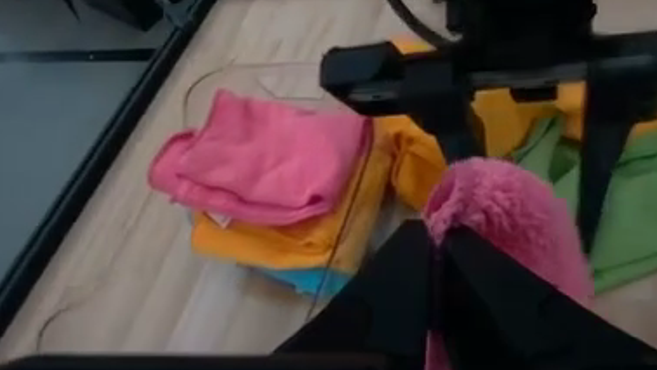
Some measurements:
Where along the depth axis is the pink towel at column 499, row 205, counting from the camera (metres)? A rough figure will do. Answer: 0.11
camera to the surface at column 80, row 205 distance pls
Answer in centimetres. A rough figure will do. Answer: 59
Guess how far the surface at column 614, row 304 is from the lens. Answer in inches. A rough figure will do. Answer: 14
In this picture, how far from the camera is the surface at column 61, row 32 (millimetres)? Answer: 2642
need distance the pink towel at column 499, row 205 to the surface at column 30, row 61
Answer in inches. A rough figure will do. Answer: 113
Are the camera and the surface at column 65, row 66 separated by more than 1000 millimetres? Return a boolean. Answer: true
